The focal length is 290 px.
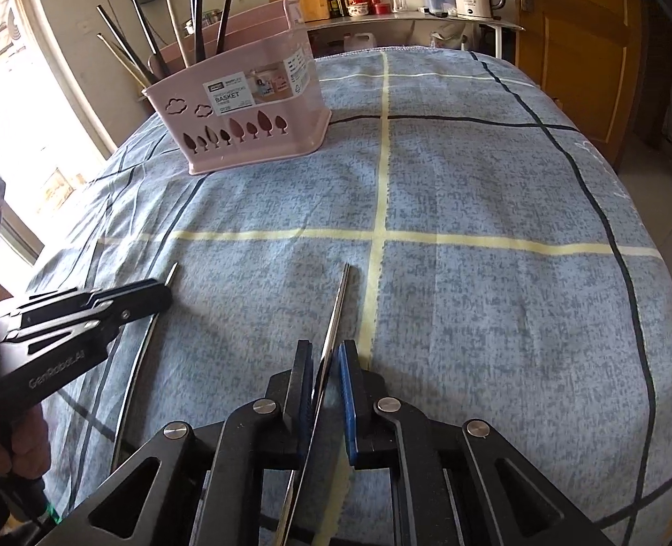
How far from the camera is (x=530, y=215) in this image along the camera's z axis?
150 millimetres

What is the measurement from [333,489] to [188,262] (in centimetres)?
17.1

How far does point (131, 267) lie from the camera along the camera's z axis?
20.0cm

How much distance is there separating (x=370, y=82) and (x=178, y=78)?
0.797 ft

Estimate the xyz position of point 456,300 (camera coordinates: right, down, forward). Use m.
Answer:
(0.059, 0.013, 0.133)

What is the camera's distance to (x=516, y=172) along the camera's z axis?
0.569ft

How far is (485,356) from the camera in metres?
0.114

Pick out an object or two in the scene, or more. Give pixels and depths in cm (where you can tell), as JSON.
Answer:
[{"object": "wooden door", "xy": [574, 32]}, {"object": "pink chopstick basket", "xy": [250, 117], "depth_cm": 21.3}]

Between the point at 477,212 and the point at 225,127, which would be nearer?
the point at 477,212

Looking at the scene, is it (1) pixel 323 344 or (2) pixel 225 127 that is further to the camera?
(2) pixel 225 127

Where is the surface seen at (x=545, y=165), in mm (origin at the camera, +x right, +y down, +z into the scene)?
(165, -84, 172)

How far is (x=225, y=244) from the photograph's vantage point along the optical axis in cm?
18.9

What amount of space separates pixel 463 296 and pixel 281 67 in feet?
0.652

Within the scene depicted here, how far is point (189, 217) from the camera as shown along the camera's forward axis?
0.699 ft

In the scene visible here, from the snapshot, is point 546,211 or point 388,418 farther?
point 546,211

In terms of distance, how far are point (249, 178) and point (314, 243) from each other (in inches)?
4.06

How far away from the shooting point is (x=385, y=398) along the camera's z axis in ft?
0.272

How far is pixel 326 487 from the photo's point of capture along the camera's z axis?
0.313ft
